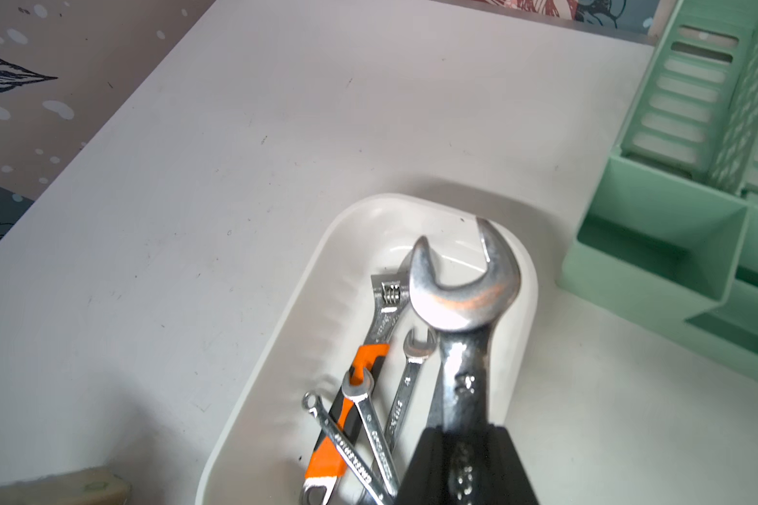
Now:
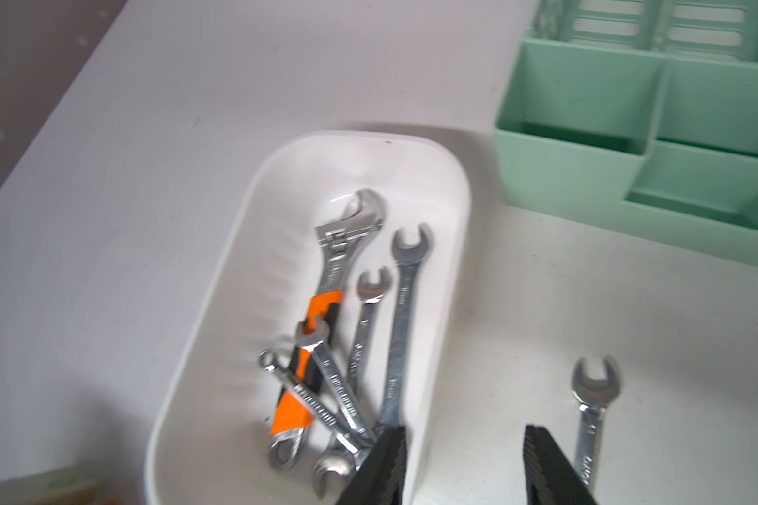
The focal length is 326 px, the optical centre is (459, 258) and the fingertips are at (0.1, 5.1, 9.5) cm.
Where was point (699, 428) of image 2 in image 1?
out of view
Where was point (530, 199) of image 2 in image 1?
[585, 290]
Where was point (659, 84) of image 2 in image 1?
[740, 230]
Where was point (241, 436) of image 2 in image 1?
[275, 474]
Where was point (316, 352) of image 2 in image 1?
[360, 405]
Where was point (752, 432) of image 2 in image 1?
out of view
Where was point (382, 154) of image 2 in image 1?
[452, 225]
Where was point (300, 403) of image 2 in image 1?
[339, 453]
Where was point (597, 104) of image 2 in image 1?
[668, 219]
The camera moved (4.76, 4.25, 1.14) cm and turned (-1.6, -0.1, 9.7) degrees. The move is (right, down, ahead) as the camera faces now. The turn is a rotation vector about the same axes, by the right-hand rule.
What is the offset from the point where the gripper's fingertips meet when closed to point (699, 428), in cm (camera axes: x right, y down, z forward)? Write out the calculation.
Match in image 1: out of view, so can't triangulate
Depth by eye ≈ 19.8 cm
Right of the camera ≈ 14.6 cm
Down from the camera ≈ 9.7 cm
From the fingertips = (right, down, depth) − fingertips = (14.6, 9.7, 19.8) − (0.1, 5.1, 9.5) = (14.5, 4.6, 10.3) cm
Between the fingers? no
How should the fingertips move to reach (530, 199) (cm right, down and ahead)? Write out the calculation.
Match in image 1: (585, 290)
Lens distortion: small, but non-square pixels can throw off triangulation
Depth by eye ≈ 24.1 cm
Right of the camera ≈ 5.2 cm
Down from the camera ≈ -4.1 cm
From the fingertips = (right, down, depth) − fingertips = (5.2, -4.1, 24.1) − (0.1, 5.1, 9.5) = (5.1, -9.2, 14.6) cm
Between the fingers? no
